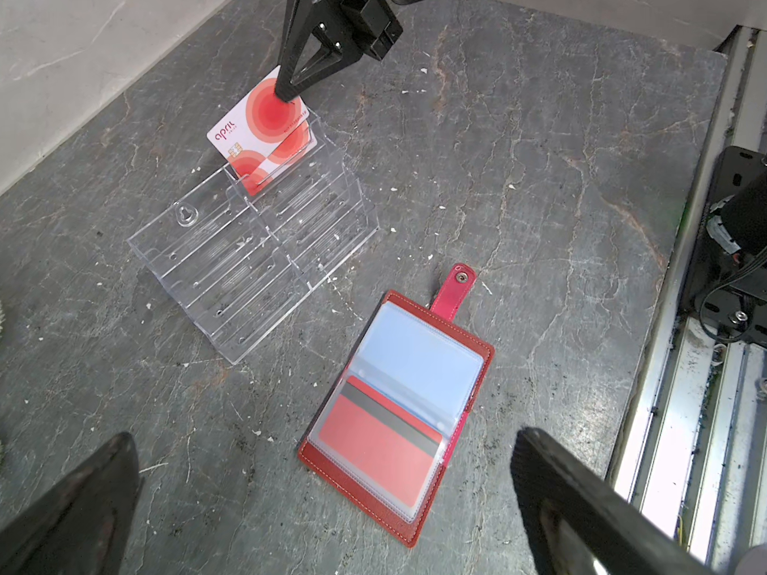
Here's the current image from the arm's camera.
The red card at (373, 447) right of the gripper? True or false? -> True.
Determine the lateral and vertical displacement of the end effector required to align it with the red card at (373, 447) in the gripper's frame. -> 0.039 m to the right, 0.184 m down.
